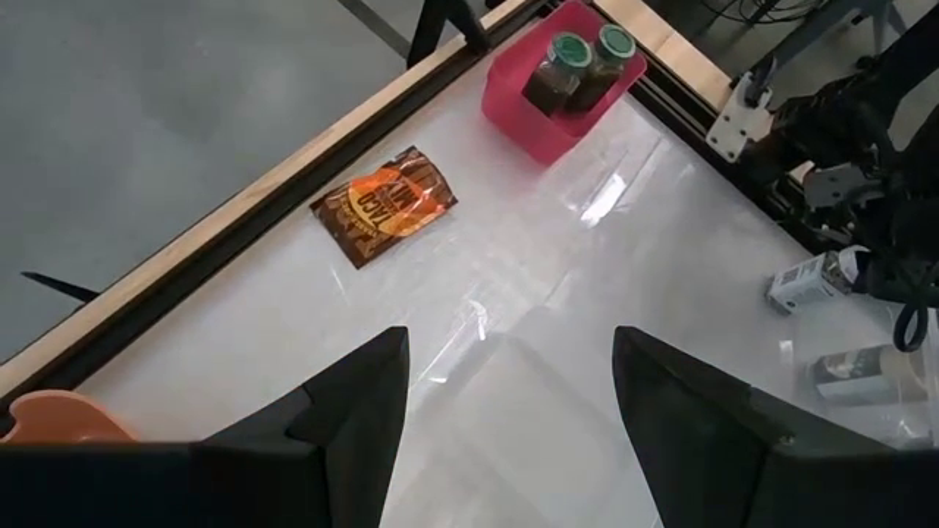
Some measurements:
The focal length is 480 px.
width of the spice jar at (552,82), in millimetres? 46 mm
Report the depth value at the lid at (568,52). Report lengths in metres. 0.474 m
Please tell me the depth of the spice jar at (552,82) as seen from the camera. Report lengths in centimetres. 49.5 cm
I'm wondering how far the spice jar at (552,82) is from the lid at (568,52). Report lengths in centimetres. 3.4 cm
